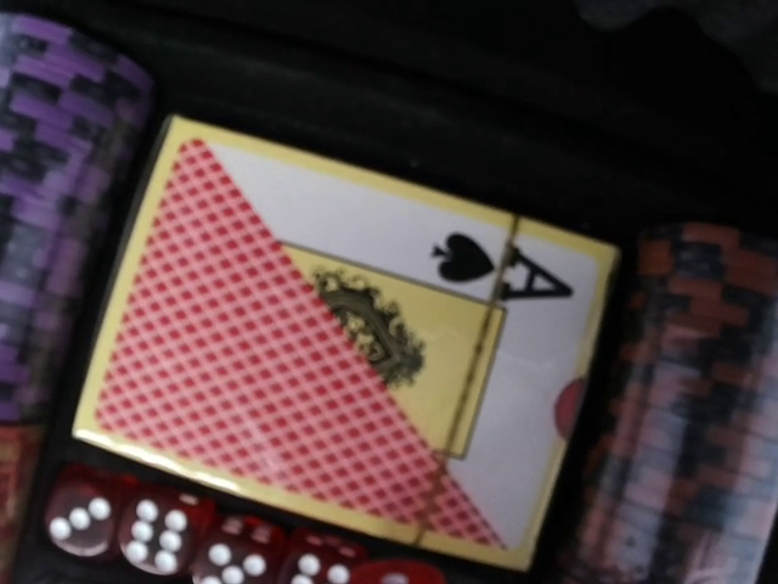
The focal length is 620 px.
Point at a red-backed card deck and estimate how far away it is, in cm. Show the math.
Pixel: (338, 343)
Edges: (116, 277), (574, 414)
Apparent size = sqrt((574 - 116)**2 + (414 - 277)**2) = 478 px
True size ~ 8.9 cm
Distance = focal length * true size / apparent size = 620 * 8.9 / 478 = 11.5 cm
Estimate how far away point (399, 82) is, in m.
0.107
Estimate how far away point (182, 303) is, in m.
0.110
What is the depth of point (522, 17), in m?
0.103
